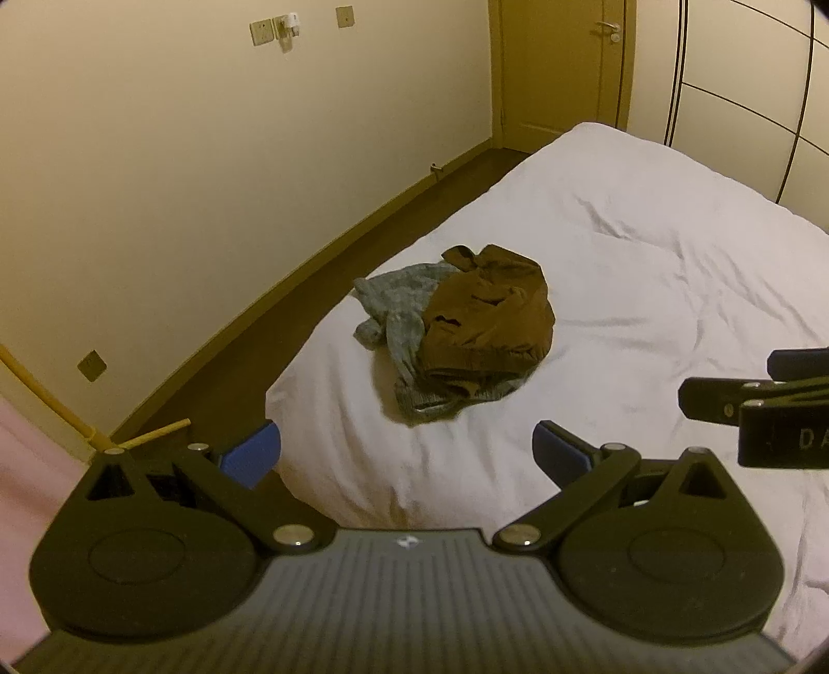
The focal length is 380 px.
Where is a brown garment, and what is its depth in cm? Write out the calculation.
Location: (487, 319)
Endpoints: (429, 302), (551, 344)
Size in pixels = √((551 − 429)² + (344 − 302)²) = 129 px
Real size ≈ 18.5 cm
Depth = focal length × real size ÷ size in pixels = 380 × 18.5 ÷ 129 = 54.5 cm
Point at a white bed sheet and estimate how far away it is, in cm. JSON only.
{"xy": [674, 272], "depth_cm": 64.9}
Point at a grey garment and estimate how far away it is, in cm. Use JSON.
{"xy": [395, 298], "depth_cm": 58.4}
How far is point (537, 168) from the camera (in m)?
0.959
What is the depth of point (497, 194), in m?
0.862
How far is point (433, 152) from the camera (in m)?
2.046
